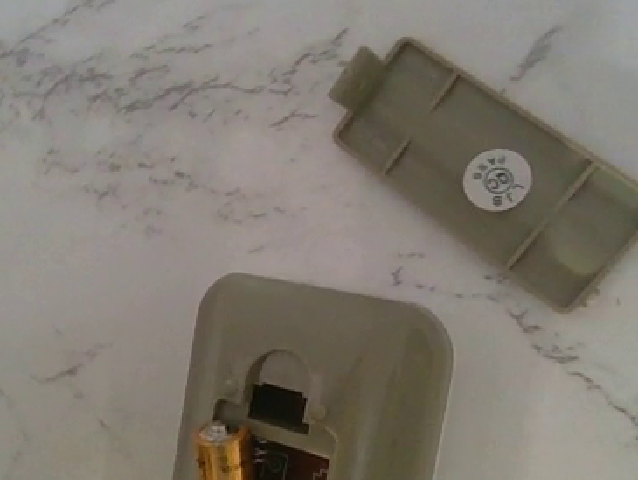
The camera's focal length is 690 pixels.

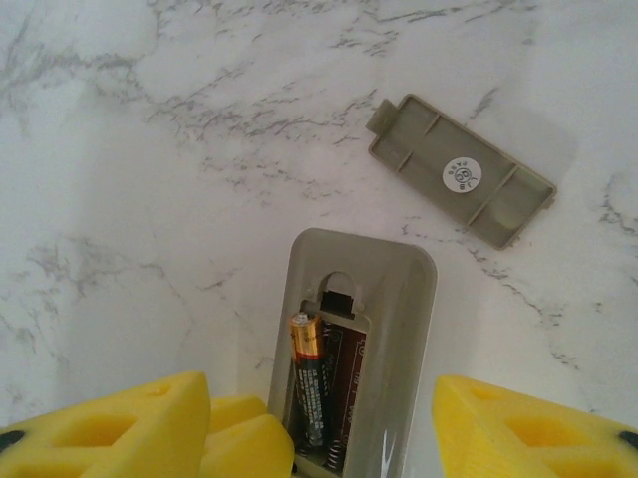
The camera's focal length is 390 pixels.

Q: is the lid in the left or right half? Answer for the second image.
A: right
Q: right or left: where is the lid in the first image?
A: right
